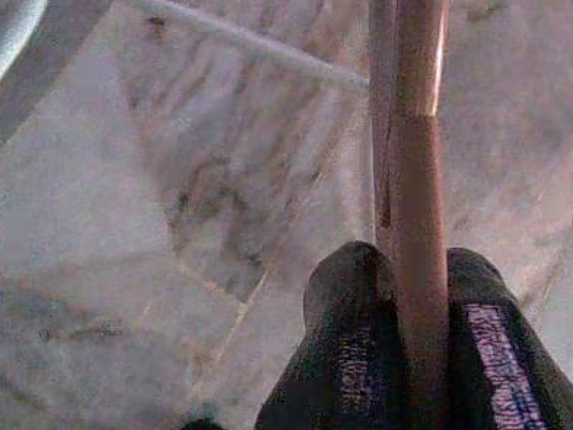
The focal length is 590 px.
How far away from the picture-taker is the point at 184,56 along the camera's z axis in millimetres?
721

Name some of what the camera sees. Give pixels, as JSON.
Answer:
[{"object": "thin pinkish-tan wooden hanger bar", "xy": [422, 155]}]

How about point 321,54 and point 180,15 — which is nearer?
point 180,15

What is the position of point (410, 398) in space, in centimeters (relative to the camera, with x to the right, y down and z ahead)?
(1.4, 2.0, 6.3)

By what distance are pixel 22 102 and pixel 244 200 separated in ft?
0.868

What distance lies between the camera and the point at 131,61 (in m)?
0.713

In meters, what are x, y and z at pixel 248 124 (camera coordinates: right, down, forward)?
(-0.043, -0.106, 0.707)

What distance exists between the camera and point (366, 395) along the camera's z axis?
5.7 centimetres

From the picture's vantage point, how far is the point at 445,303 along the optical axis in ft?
0.218

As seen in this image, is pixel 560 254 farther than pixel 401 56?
Yes

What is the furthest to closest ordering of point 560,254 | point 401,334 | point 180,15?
point 560,254 > point 180,15 > point 401,334

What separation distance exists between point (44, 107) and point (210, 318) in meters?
0.299

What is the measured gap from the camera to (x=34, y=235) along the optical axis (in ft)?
2.167

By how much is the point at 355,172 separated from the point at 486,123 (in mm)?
189

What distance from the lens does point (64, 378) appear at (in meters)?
0.628

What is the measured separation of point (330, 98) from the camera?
72.4 cm

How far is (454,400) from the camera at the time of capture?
0.061 meters

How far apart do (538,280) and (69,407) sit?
0.545 m
